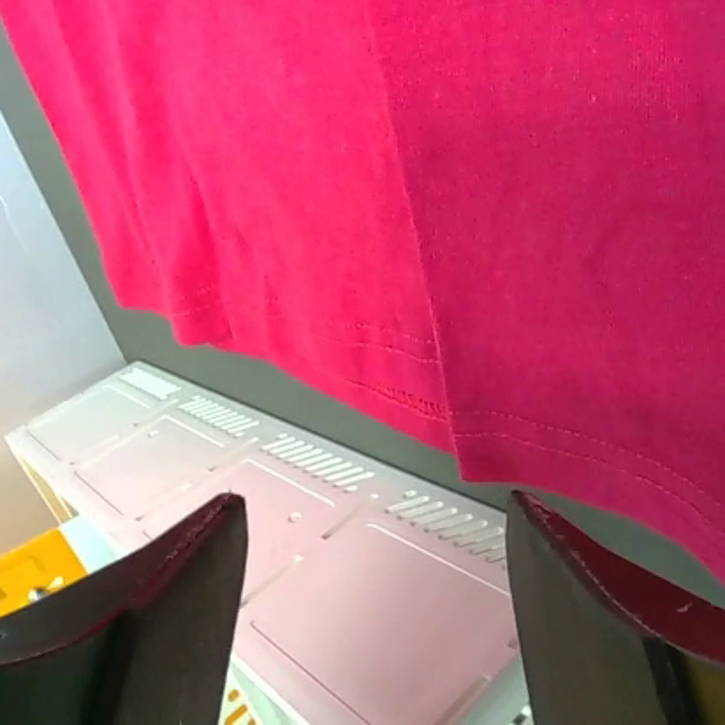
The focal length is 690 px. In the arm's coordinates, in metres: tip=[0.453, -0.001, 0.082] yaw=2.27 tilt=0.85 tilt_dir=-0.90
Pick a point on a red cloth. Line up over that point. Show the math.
Red cloth: at (597, 245)
Where the gripper would land: (536, 393)
Offset right in the image ~ 0.005 m
Offset up in the image ~ 0.044 m
Image right, in the arm's axes = (cos(yaw), sin(yaw)) = (cos(2.27), sin(2.27)) = (-0.644, 0.765)
Image up, in the arm's axes = (-sin(yaw), cos(yaw)) = (-0.765, -0.644)
Move = offset right * image right + offset up * image up = 0.005 * (-0.644, 0.765) + 0.044 * (-0.765, -0.644) = (-0.037, -0.025) m
Target = tip + move = (0.453, -0.001) + (-0.037, -0.025) = (0.416, -0.026) m
Length of the move = sqrt((-0.037)**2 + (-0.025)**2) = 0.045 m
Lined up before the move (within 0.02 m)? 0.045 >= 0.02, so no
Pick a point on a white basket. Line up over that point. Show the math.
White basket: at (379, 667)
Where the gripper would land: (536, 393)
Offset right in the image ~ 0.010 m, ignoring height (the point only appears left of the landing spot because of the viewpoint)
Offset up in the image ~ -0.055 m
Image right, in the arm's axes = (cos(yaw), sin(yaw)) = (cos(2.27), sin(2.27)) = (-0.644, 0.765)
Image up, in the arm's axes = (-sin(yaw), cos(yaw)) = (-0.765, -0.644)
Move = offset right * image right + offset up * image up = 0.010 * (-0.644, 0.765) + (-0.055) * (-0.765, -0.644) = (0.036, 0.043) m
Target = tip + move = (0.453, -0.001) + (0.036, 0.043) = (0.489, 0.042) m
Length of the move = sqrt(0.036**2 + 0.043**2) = 0.056 m
Lined up before the move (within 0.02 m)? 0.056 >= 0.02, so no
